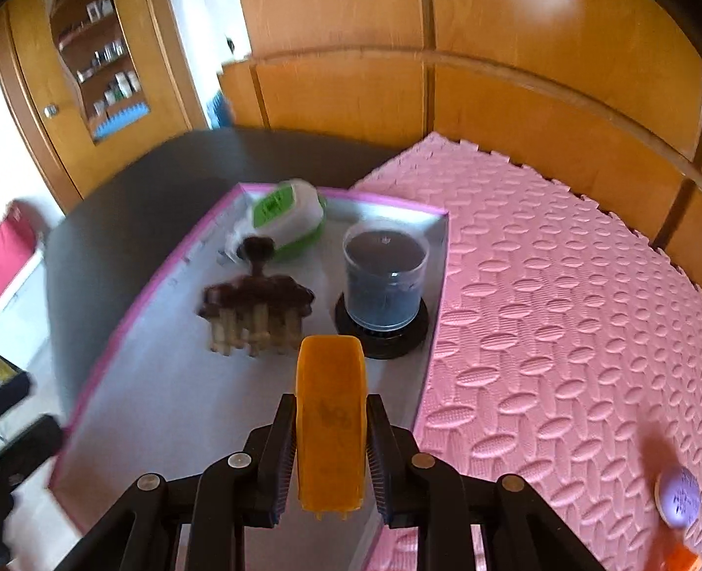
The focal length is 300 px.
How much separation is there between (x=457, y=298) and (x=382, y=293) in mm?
84

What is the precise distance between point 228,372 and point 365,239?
113mm

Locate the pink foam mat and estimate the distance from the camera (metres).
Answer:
(558,299), 0.199 metres

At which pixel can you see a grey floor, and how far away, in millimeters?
(179, 402), 155 millimeters

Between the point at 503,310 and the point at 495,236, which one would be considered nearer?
the point at 503,310

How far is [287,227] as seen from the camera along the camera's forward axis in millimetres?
188

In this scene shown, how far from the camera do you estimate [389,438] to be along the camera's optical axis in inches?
3.46

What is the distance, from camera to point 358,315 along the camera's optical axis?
0.521ft

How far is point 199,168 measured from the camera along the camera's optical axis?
48.2cm

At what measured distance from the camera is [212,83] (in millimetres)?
1302

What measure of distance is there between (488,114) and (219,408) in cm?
44.0

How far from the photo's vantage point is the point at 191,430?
0.473 ft

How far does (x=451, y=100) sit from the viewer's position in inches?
13.80

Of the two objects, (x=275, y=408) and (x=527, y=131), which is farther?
(x=527, y=131)

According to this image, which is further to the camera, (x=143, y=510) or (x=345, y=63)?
(x=345, y=63)

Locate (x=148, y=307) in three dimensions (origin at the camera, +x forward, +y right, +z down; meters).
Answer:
(0.180, -0.143, 0.012)

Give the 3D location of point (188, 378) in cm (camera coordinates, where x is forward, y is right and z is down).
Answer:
(16.6, -10.3, 5.7)

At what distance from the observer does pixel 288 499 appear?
0.121 m

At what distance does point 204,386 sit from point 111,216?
19.31 inches
